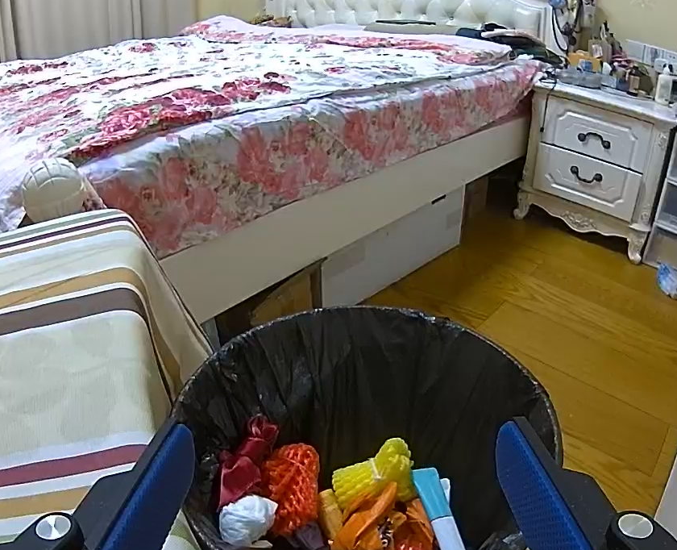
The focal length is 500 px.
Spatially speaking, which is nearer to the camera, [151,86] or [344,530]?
[344,530]

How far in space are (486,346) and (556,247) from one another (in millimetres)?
1474

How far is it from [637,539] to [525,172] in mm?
1907

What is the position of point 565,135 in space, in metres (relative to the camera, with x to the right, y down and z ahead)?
(0.809, -0.510, 1.604)

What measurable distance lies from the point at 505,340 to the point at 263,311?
2.103ft

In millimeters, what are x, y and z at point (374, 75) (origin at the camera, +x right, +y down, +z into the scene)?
(85, -485, 1138)

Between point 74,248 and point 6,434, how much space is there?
22.0 centimetres

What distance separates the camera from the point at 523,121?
1.684 metres

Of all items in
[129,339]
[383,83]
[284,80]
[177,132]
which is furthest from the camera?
[383,83]

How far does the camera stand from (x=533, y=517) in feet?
0.275

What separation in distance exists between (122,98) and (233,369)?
774 mm

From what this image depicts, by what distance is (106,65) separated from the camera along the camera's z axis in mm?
1712

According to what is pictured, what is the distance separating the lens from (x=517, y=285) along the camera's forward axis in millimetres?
1480

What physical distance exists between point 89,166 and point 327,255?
61.1cm

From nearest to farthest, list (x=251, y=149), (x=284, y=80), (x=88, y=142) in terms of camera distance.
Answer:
1. (x=88, y=142)
2. (x=251, y=149)
3. (x=284, y=80)

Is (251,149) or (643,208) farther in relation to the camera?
(643,208)

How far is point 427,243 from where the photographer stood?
1.544 m

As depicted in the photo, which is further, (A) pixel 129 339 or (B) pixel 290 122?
(B) pixel 290 122

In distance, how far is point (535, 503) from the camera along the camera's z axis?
84 mm

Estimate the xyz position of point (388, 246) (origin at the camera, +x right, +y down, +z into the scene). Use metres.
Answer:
(0.139, -0.081, 1.391)

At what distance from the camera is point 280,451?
382mm

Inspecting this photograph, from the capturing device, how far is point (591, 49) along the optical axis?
5.495 ft

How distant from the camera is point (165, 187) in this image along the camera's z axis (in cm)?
76.9
